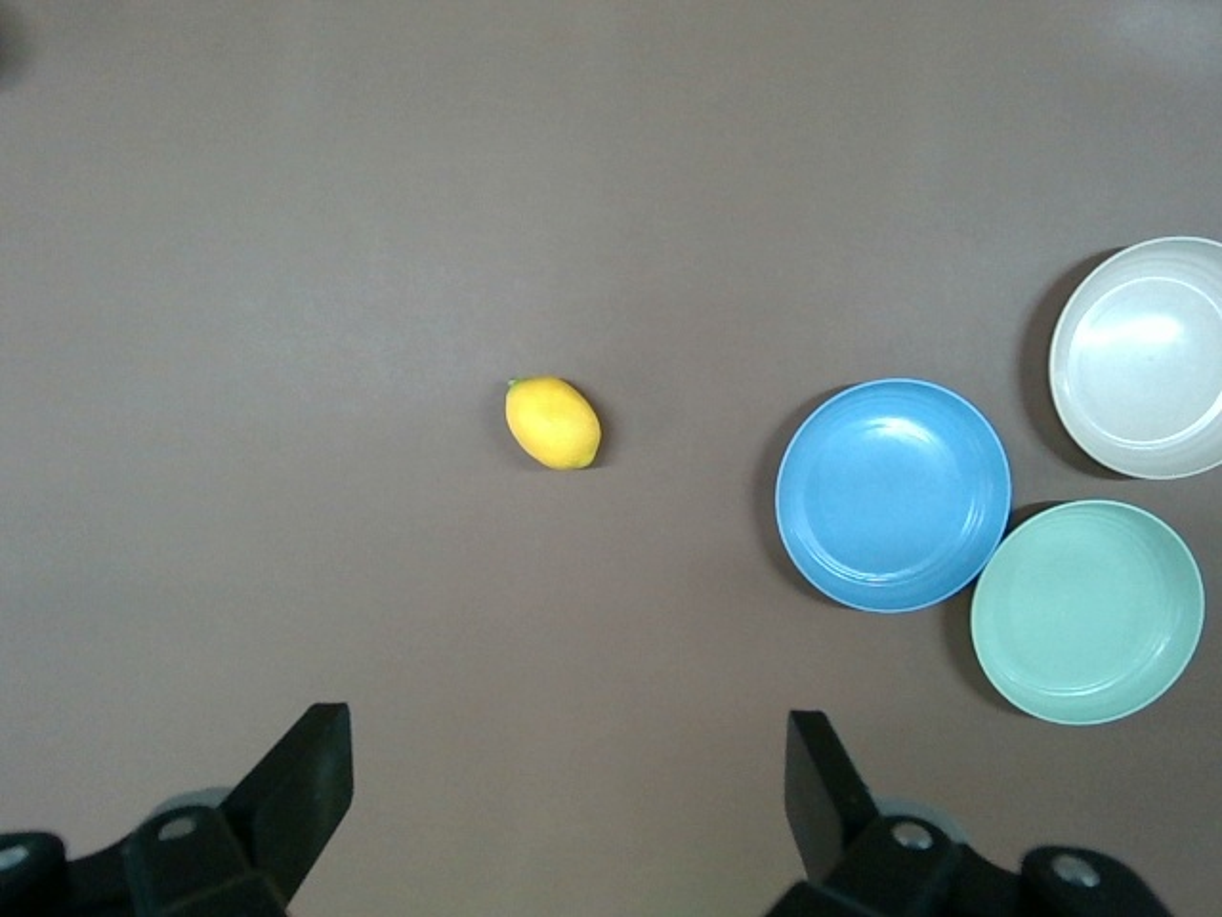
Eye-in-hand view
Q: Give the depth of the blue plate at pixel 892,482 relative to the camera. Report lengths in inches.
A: 24.9 inches
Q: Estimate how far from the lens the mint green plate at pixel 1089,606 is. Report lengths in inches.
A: 25.0 inches
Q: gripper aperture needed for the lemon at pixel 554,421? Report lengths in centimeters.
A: 7.1 centimeters
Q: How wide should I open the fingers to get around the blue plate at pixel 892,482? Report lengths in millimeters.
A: 194 millimeters
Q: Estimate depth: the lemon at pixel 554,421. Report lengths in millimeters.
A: 580 millimeters
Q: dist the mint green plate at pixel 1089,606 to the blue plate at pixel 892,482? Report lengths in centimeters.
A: 20.4 centimeters
